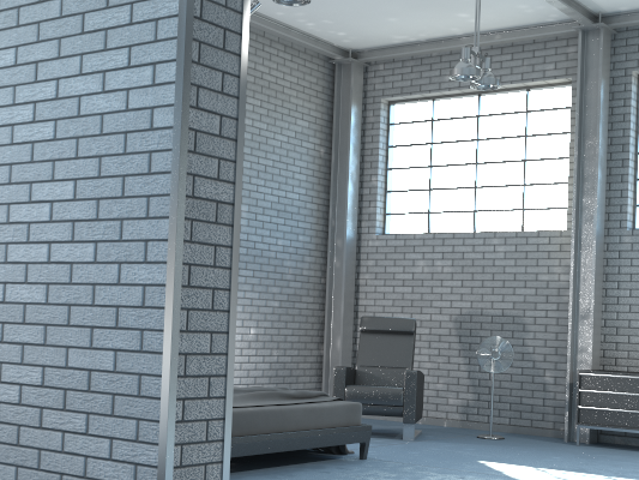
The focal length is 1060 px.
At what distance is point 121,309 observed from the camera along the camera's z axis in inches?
137

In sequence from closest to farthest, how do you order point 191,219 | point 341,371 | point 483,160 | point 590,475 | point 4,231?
point 191,219, point 4,231, point 590,475, point 341,371, point 483,160

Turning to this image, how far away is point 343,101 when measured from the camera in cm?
1180

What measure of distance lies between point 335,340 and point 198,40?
8318 millimetres

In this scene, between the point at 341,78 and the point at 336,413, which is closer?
the point at 336,413

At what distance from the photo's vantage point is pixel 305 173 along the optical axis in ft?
37.6

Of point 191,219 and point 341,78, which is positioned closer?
point 191,219

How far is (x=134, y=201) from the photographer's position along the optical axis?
11.4 feet

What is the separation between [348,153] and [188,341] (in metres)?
8.33

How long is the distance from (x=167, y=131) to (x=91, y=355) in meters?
0.79

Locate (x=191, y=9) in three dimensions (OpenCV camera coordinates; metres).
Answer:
(-0.41, -0.73, 3.42)

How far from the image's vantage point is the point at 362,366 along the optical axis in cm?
1003

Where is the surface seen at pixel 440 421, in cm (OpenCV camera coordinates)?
(126, 188, 1095)

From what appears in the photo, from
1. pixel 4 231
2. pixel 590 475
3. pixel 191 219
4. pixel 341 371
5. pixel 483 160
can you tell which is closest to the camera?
pixel 191 219

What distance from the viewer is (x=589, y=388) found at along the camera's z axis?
9528mm

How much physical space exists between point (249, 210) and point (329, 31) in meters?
2.03

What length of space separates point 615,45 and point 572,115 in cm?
76

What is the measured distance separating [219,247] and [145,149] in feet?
1.31

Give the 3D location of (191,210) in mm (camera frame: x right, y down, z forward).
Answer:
(-411, -93, 3413)

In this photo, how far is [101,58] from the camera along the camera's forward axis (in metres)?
3.63

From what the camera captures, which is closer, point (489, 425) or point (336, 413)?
point (336, 413)

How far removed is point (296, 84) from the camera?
11.4 m

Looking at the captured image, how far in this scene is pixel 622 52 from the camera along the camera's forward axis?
10199 mm
